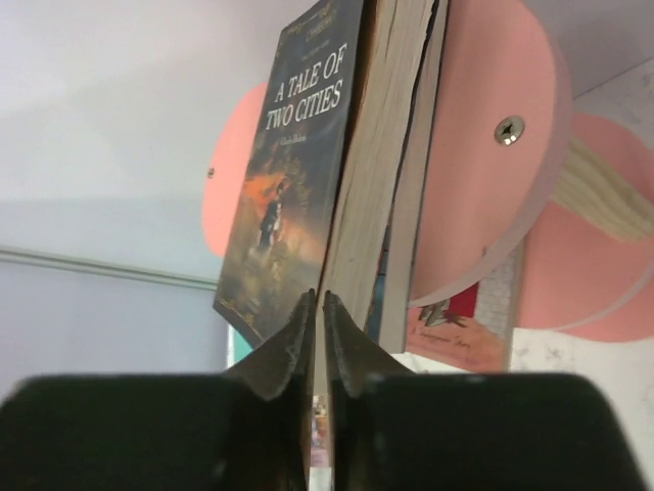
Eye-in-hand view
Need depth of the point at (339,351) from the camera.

The depth is 4 in.

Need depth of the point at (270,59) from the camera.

The depth is 17 in.

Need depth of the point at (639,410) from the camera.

The depth is 16 in.

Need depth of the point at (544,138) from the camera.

The depth is 6 in.

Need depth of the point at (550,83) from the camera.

The depth is 6 in.

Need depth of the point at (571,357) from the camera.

The depth is 18 in.

